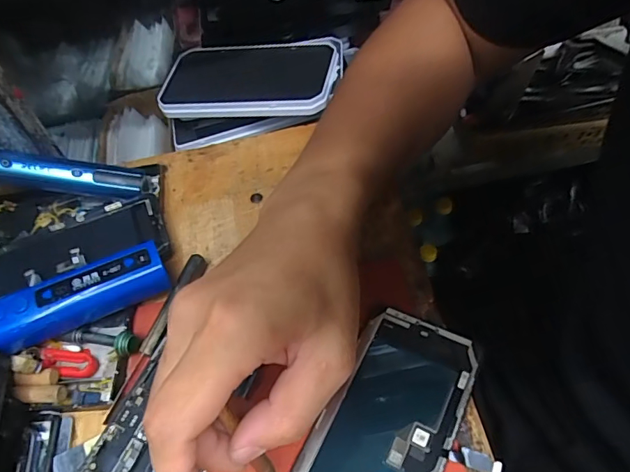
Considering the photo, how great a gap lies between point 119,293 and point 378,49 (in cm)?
24.7

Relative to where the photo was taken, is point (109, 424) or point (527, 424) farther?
point (527, 424)

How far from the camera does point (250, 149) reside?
1.428 feet

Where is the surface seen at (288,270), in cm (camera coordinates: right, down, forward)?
(-1.2, 1.5, 19.3)

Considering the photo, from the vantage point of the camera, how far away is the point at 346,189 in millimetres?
237

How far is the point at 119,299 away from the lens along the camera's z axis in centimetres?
30.9

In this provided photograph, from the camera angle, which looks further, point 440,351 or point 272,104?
point 272,104

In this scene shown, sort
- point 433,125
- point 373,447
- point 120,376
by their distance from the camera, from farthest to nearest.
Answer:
point 433,125 → point 120,376 → point 373,447

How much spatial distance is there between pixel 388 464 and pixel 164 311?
0.179 metres

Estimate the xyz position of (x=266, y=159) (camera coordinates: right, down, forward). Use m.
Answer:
(-0.047, -0.072, 0.426)

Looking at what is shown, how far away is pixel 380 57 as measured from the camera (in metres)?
0.312

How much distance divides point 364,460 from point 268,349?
0.130 meters

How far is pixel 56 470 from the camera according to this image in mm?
265

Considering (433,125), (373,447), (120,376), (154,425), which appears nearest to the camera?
(154,425)

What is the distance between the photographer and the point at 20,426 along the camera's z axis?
10.77 inches

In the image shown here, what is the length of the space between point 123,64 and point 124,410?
0.551m

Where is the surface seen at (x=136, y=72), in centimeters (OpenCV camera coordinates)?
(-26.7, -24.3, 65.7)

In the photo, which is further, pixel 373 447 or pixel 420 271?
pixel 420 271

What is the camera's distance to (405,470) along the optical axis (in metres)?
0.255

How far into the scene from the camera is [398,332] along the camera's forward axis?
30.6 centimetres

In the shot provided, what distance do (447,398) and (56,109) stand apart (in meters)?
0.656

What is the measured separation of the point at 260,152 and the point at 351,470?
287 millimetres

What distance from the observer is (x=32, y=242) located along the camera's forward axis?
357 mm
